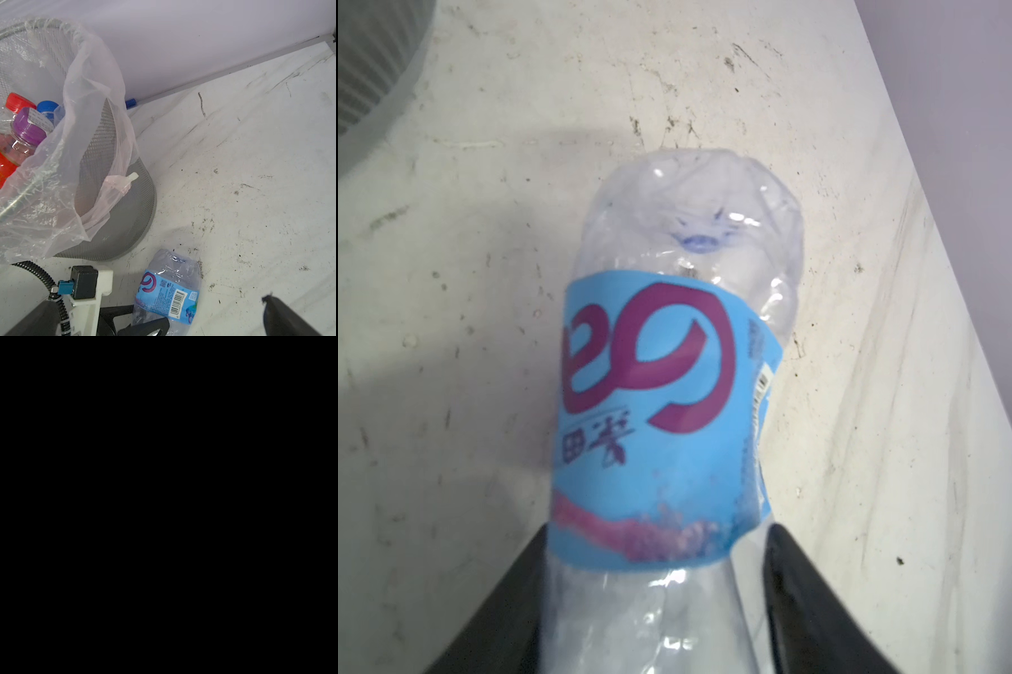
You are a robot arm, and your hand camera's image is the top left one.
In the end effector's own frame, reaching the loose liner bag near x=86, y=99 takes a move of 5.0 centimeters left, 6.9 centimeters up and 10.8 centimeters forward.
